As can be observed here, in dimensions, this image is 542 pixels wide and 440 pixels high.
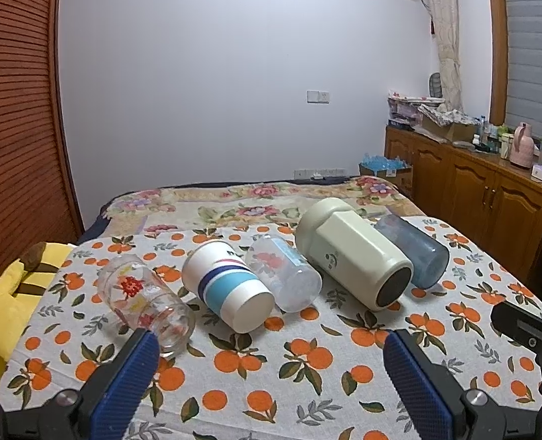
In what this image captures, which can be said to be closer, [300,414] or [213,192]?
[300,414]

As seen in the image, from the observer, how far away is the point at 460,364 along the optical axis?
243mm

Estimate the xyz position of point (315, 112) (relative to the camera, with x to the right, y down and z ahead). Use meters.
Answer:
(0.329, -0.804, 2.207)

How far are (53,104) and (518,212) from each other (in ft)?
6.882

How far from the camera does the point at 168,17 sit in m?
1.713

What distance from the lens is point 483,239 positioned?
4.595 ft

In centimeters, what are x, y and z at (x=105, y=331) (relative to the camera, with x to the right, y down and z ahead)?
(-17.7, 11.5, 28.3)

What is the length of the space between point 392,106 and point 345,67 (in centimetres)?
49.1

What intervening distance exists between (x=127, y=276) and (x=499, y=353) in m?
0.399

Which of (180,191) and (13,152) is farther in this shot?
(180,191)

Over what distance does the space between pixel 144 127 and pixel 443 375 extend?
2.263m

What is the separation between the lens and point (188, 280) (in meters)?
0.314

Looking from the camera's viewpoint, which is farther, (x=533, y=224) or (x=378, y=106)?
(x=378, y=106)

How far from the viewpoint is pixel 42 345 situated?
0.248 m

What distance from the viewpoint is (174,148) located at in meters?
2.120

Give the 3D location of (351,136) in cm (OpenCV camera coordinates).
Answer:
(62.5, -66.1, 233.3)

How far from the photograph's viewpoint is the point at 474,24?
5.048ft

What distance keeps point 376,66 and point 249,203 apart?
164.2 centimetres

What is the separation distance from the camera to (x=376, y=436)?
0.186m

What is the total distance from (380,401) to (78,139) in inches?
94.10

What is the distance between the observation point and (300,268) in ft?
1.022

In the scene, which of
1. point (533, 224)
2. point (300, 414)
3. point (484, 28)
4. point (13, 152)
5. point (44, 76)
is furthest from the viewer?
point (484, 28)

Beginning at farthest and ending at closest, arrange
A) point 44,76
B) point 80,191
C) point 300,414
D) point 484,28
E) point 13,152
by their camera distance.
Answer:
point 80,191, point 484,28, point 44,76, point 13,152, point 300,414
